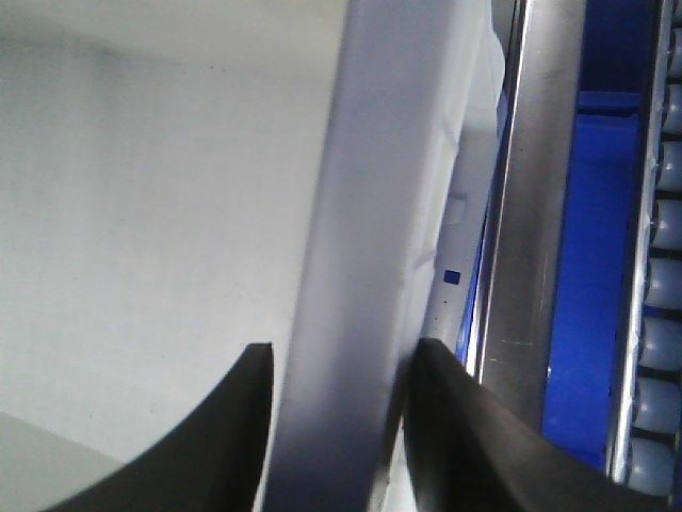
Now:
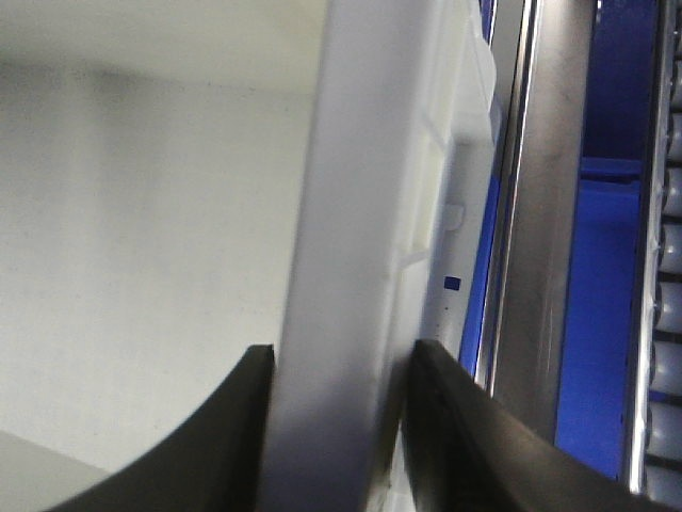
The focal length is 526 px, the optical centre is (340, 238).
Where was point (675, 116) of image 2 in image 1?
[676, 31]
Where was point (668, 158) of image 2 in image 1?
[669, 75]
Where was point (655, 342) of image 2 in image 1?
[651, 259]
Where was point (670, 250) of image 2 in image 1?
[668, 167]
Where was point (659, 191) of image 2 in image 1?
[658, 109]
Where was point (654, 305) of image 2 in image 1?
[651, 223]
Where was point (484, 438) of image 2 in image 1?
on the gripper
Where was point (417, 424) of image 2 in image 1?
on the gripper
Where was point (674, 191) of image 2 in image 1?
[673, 108]
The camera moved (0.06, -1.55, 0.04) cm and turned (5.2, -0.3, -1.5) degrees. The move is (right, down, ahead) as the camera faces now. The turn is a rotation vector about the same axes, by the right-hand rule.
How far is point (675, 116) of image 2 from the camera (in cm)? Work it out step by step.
In image 1: (676, 31)
Lens distortion: small
With the camera's turn undone = (676, 31) rotated by (-5.2, 0.3, 1.5) degrees = (674, 92)
Disparity in y = 92 - 116 = -24 px
Pixels from centre = 92 - 238 = -146 px
Depth = (focal length · move down - pixels from centre · move ahead) / disparity = (526 · (-1.55) - (-146) · 0.04) / (-24) = (-815.3 - (-5.84)) / (-24) = -809.46 / (-24) = 33.7 cm
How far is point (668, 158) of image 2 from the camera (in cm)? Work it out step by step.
In image 1: (669, 75)
Lens distortion: small
With the camera's turn undone = (669, 75) rotated by (-5.2, 0.3, 1.5) degrees = (669, 134)
Disparity in y = 134 - 158 = -24 px
Pixels from centre = 134 - 238 = -104 px
Depth = (focal length · move down - pixels from centre · move ahead) / disparity = (526 · (-1.55) - (-104) · 0.04) / (-24) = (-815.3 - (-4.16)) / (-24) = -811.14 / (-24) = 33.8 cm
